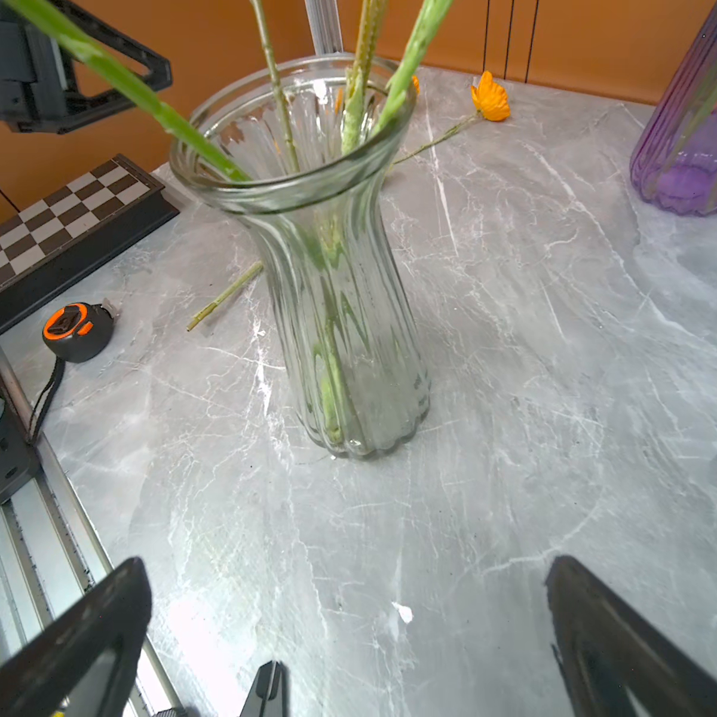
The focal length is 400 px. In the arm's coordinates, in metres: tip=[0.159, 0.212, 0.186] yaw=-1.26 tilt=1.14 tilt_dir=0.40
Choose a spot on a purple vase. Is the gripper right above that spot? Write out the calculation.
Purple vase: pixel (707, 142)
Spot straight below the gripper: (403, 637)
Offset right in the image ≈ 0.292 m
Offset up in the image ≈ 0.314 m
Image right, in the arm's axes = (cos(yaw), sin(yaw)) = (cos(-1.26), sin(-1.26)) = (0.306, -0.952)
Image up, in the arm's axes = (-sin(yaw), cos(yaw)) = (0.952, 0.306)
Move = offset right * image right + offset up * image up = 0.292 * (0.306, -0.952) + 0.314 * (0.952, 0.306) = (0.388, -0.182) m
Target = tip + move = (0.159, 0.212) + (0.388, -0.182) = (0.547, 0.030) m
Length of the move = sqrt(0.388^2 + (-0.182)^2) = 0.429 m
Lined up (within 0.02 m)? 0.429 >= 0.02, so no
